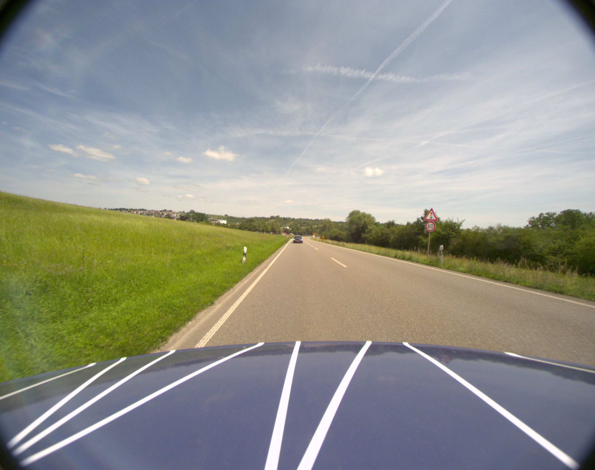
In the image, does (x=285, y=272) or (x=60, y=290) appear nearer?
(x=60, y=290)

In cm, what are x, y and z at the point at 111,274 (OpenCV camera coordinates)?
(-551, 108, 616)

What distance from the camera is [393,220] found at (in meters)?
69.5

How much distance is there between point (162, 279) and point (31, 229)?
24.7ft

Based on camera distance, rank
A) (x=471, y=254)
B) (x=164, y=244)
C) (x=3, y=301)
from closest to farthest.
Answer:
(x=3, y=301) → (x=164, y=244) → (x=471, y=254)

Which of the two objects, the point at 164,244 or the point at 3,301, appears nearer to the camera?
the point at 3,301

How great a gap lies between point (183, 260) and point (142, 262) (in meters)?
2.12

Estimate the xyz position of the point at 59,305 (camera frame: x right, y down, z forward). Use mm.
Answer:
(-4645, 1321, 4060)

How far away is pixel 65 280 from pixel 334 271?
827cm

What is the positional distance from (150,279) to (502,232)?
44.1 m

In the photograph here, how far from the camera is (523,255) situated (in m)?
28.4

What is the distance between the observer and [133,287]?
18.3 feet

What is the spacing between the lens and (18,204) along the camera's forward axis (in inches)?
743

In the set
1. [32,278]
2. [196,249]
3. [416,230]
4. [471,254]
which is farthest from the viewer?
[416,230]

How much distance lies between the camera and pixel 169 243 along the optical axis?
1230 cm

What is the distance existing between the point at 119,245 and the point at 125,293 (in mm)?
5711

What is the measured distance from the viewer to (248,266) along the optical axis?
9.73m

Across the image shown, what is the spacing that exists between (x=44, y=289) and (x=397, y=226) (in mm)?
75097

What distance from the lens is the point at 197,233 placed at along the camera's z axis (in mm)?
19661

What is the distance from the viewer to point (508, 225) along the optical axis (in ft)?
109

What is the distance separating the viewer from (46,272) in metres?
4.99

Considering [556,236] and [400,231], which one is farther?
[400,231]

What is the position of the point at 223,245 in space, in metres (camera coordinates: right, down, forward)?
(-5.69, 0.65, 15.82)
